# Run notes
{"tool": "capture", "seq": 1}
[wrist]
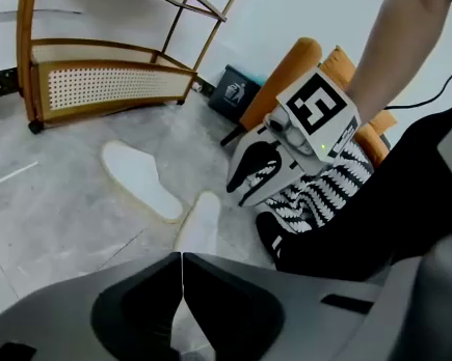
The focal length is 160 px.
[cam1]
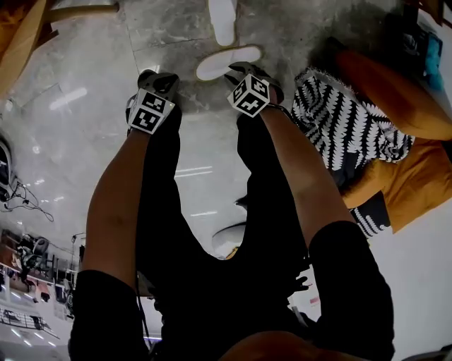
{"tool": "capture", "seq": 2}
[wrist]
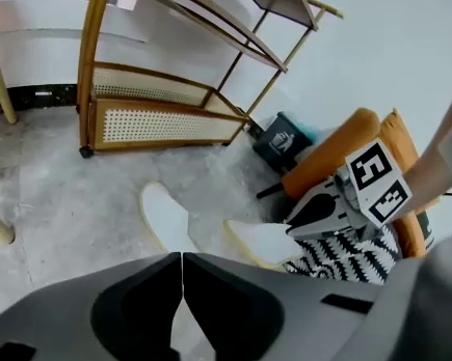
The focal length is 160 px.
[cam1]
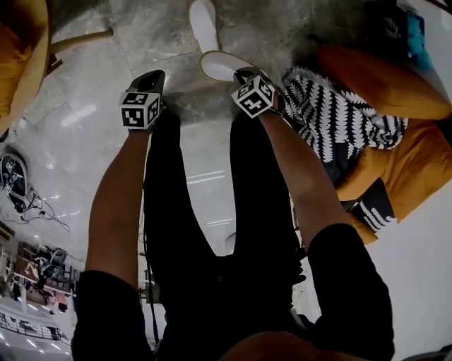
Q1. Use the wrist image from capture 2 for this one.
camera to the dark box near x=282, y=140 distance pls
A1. Close to 95.2 centimetres.

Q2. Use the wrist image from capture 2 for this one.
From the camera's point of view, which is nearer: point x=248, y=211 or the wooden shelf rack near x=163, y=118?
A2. The wooden shelf rack near x=163, y=118.

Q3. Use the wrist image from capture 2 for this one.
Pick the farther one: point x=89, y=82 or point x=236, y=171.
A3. Farther: point x=236, y=171

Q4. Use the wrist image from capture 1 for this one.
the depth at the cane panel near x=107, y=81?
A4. 29.9 centimetres from the camera.

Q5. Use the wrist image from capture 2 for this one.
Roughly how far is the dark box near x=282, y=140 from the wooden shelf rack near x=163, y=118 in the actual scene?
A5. Roughly 75.8 centimetres in a straight line.

